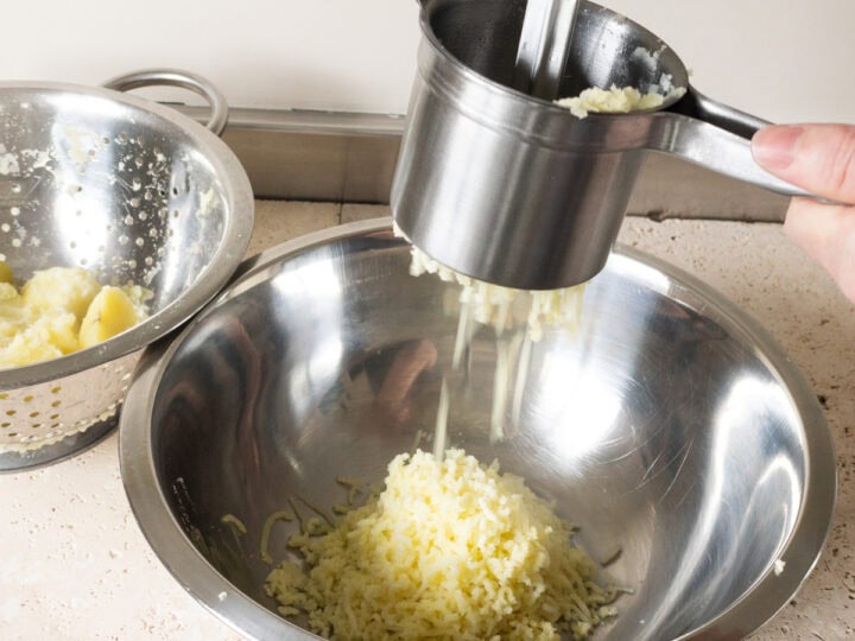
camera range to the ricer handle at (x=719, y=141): 50.5 cm
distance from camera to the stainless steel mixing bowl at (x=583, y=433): 66.9 cm
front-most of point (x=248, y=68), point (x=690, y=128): point (x=690, y=128)
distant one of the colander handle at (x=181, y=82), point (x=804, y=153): the colander handle at (x=181, y=82)
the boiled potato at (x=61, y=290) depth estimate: 66.6 cm
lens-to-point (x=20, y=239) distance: 70.2 cm
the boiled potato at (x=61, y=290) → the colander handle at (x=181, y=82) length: 11.3 cm
